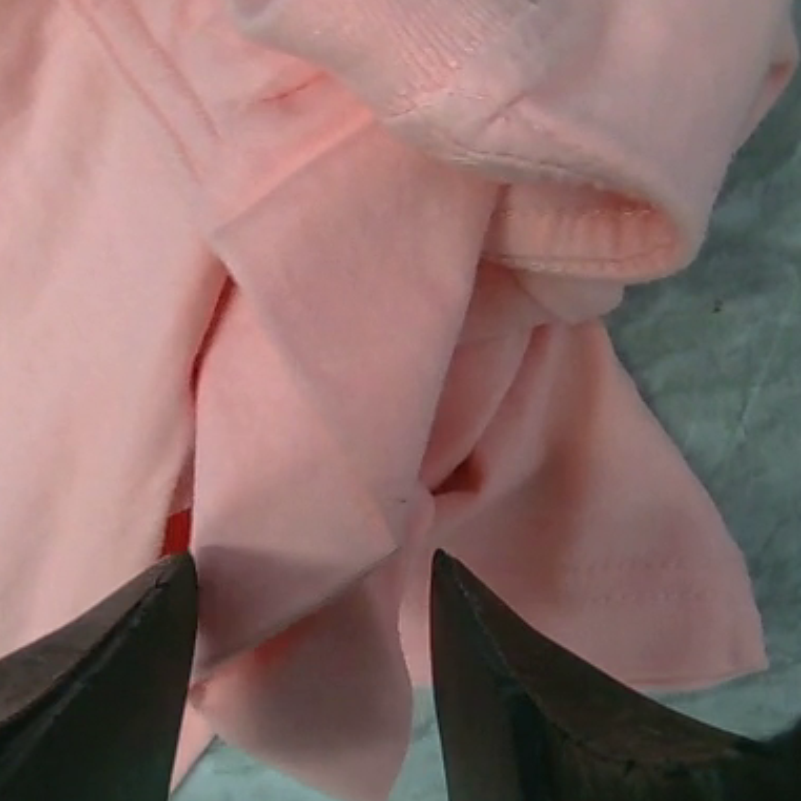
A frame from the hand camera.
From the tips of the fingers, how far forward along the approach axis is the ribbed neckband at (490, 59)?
20 millimeters or so.

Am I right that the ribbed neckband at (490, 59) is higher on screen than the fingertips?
Yes.

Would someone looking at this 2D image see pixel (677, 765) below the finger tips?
Yes.

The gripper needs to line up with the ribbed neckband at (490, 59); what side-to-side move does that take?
It's 23 millimeters right.

